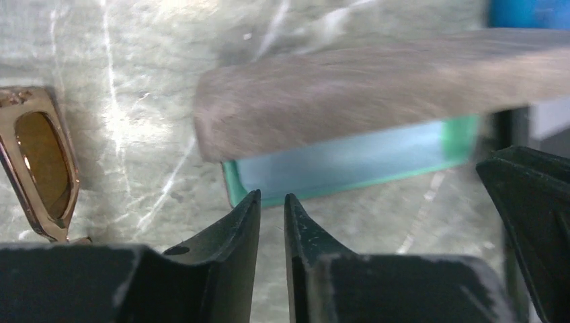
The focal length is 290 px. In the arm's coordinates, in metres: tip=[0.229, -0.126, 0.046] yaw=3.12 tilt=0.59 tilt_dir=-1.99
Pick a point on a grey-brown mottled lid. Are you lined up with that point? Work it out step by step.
Grey-brown mottled lid: pixel (279, 103)
Going straight down, the gripper lands at: (262, 175)
Error right in the picture ~ -0.008 m, after correcting for the viewing angle (in raw pixels, the point is right of the landing spot)
Error up in the picture ~ 0.056 m
Picture right, in the arm's axes = (cos(yaw), sin(yaw)) = (cos(3.12), sin(3.12)) = (-1.000, 0.022)
Picture up, in the arm's axes = (-sin(yaw), cos(yaw)) = (-0.022, -1.000)
Move = error right * picture right + error up * picture up = -0.008 * (-1.000, 0.022) + 0.056 * (-0.022, -1.000) = (0.007, -0.056) m
Goal = tip + move = (0.229, -0.126) + (0.007, -0.056) = (0.236, -0.182) m
Distance to move = sqrt(0.007**2 + (-0.056)**2) = 0.056 m
Lined up (within 0.02 m)? 0.056 >= 0.02, so no
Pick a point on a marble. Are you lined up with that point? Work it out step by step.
Marble: pixel (121, 53)
Going straight down, the gripper lands at: (262, 175)
Error right in the picture ~ -0.069 m
Error up in the picture ~ 0.070 m
Picture right, in the arm's axes = (cos(yaw), sin(yaw)) = (cos(3.12), sin(3.12)) = (-1.000, 0.022)
Picture up, in the arm's axes = (-sin(yaw), cos(yaw)) = (-0.022, -1.000)
Move = error right * picture right + error up * picture up = -0.069 * (-1.000, 0.022) + 0.070 * (-0.022, -1.000) = (0.067, -0.072) m
Goal = tip + move = (0.229, -0.126) + (0.067, -0.072) = (0.296, -0.198) m
Distance to move = sqrt(0.067**2 + (-0.072)**2) = 0.098 m
Lined up (within 0.02 m)? 0.098 >= 0.02, so no
